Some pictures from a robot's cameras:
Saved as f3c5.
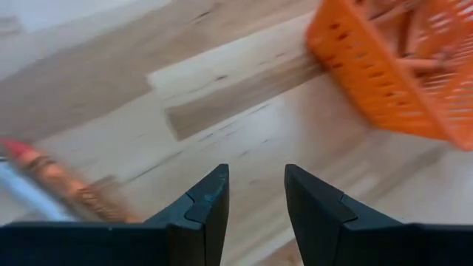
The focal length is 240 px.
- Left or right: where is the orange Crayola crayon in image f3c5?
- left
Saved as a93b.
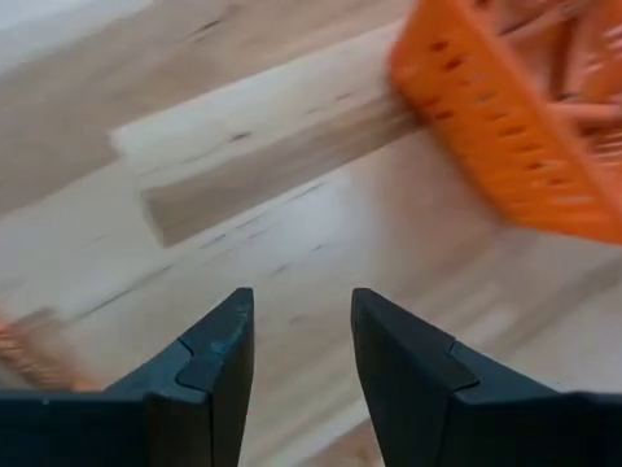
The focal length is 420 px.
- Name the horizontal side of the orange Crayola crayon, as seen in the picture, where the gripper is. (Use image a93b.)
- right
